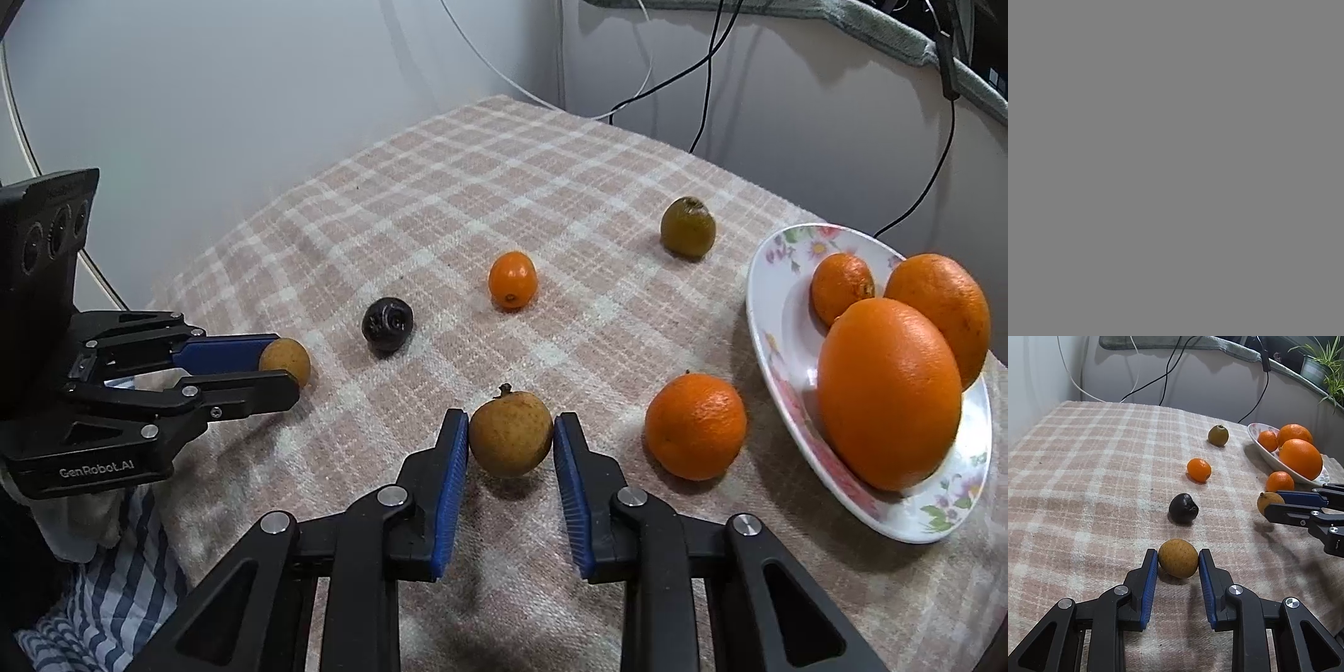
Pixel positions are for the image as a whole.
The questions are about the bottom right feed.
Question: For my lab report, what is the width of the dark fruit at pixel (x=1182, y=508)?
[A] 11 mm
[B] 54 mm
[C] 25 mm
Answer: [C]

Question: distance camera the round tan fruit at pixel (x=1178, y=558)
[A] 111 mm
[B] 51 mm
Answer: [A]

Question: What's the straight distance from the green-brown fruit at pixel (x=1218, y=435) over to the round tan fruit at pixel (x=1178, y=558)?
[A] 109 mm
[B] 433 mm
[C] 217 mm
Answer: [C]

